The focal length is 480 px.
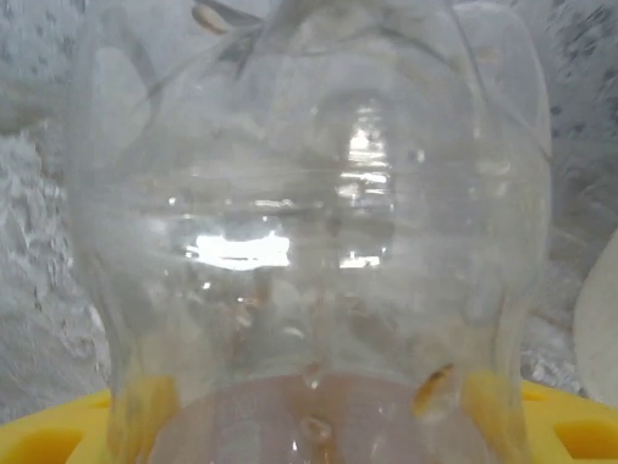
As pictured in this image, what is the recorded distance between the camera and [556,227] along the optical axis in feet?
1.285

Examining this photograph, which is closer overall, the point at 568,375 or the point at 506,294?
the point at 568,375

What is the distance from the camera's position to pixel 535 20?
0.365 metres

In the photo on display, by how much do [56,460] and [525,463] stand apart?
0.068 metres

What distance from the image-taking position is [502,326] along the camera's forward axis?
35.5 centimetres

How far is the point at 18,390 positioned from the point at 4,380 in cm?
1.8

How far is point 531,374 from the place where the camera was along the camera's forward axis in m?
0.338

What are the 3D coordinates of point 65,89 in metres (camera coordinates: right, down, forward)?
(-0.292, -0.171, 0.564)

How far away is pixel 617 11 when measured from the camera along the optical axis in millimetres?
342

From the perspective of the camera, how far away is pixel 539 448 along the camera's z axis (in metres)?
0.063

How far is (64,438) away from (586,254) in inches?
15.72

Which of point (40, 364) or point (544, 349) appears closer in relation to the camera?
point (544, 349)

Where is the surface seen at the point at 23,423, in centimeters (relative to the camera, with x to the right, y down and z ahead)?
(-4.4, 2.9, 7.4)

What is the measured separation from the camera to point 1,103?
22.35 inches

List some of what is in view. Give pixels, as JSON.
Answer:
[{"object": "clear red-capped plastic bottle", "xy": [310, 255]}]

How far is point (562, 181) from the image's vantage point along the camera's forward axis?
16.23 inches

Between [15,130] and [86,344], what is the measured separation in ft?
0.975

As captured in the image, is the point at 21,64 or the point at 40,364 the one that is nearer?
the point at 40,364
